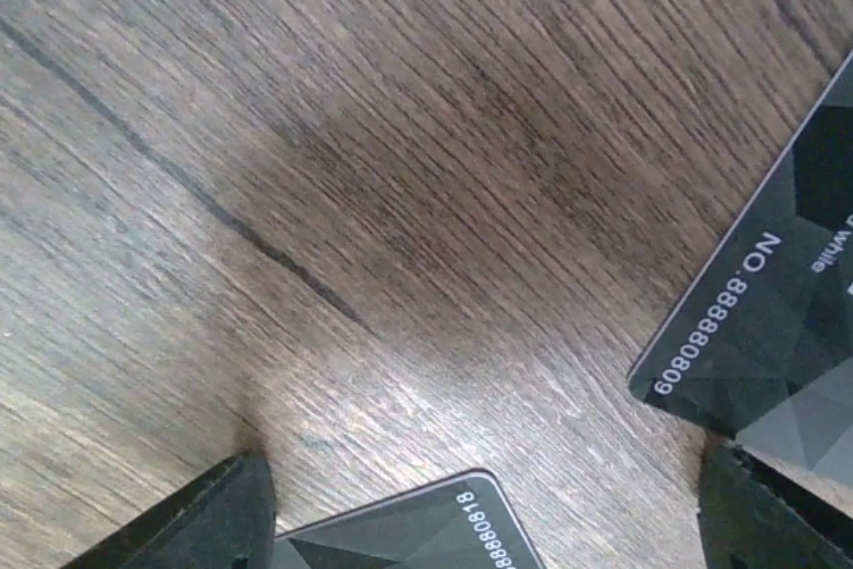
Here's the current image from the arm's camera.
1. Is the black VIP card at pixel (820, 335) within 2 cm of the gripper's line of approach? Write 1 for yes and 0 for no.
0
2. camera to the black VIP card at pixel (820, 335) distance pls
8.5 cm
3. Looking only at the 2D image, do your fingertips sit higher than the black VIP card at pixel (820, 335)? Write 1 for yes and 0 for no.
0
